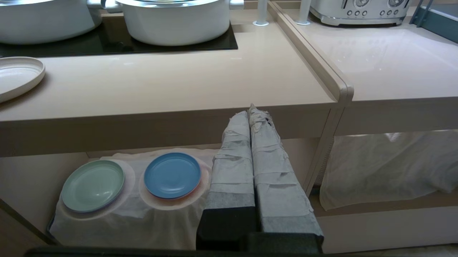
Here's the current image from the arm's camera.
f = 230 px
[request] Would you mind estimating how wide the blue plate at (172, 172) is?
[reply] about 19.1 cm
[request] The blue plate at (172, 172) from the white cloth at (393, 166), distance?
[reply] about 76.0 cm
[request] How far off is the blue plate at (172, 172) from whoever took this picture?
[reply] about 81.4 cm
